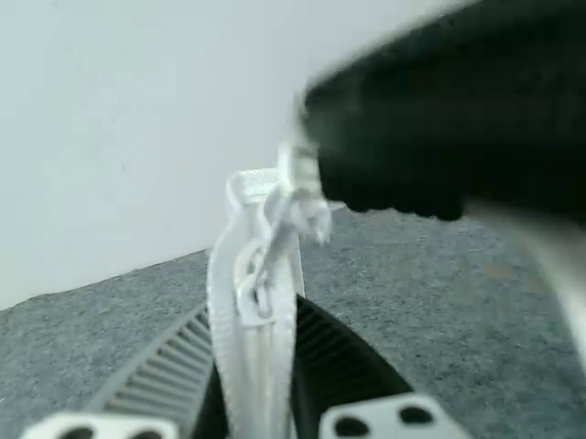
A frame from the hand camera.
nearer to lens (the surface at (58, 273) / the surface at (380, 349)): surface at (380, 349)
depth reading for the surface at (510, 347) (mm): 303
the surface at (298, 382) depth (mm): 88
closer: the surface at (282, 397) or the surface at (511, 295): surface at (282, 397)
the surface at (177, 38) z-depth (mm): 421
